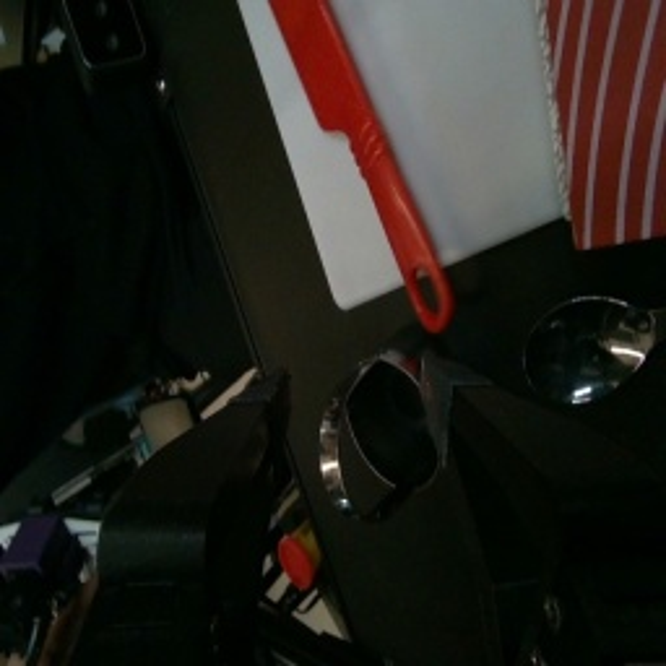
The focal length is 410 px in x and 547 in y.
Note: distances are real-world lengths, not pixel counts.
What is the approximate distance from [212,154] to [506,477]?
0.264 metres

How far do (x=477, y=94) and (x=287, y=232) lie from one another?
0.442ft

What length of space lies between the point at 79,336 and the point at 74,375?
0.158ft

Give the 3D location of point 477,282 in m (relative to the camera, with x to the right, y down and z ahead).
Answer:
(0.067, -0.017, 0.194)

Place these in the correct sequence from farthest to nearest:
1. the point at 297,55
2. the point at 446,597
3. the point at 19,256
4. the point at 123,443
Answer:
the point at 123,443 → the point at 19,256 → the point at 446,597 → the point at 297,55

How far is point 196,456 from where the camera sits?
0.285 ft

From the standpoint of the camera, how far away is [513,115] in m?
0.156

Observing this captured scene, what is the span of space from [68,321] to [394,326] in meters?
0.476

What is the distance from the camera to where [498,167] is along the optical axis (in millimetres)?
165

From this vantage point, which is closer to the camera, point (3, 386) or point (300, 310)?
point (300, 310)

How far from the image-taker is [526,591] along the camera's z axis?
0.329 ft

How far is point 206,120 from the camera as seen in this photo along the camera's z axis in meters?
0.286

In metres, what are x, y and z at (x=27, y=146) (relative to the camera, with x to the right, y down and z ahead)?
(-0.366, -0.164, 0.480)

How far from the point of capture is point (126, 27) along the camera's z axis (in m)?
0.305

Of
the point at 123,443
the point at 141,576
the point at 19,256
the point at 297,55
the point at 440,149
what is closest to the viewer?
the point at 141,576

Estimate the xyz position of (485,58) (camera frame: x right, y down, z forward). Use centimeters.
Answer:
(5.8, -7.9, 15.7)

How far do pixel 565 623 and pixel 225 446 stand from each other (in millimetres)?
72

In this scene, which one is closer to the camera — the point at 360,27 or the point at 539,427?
the point at 539,427

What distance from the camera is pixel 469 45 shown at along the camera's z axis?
0.523ft

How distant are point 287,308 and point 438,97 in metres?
0.147

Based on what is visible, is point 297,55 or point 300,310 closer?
point 297,55

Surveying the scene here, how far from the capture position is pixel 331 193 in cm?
22.6

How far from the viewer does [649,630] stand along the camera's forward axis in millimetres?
64
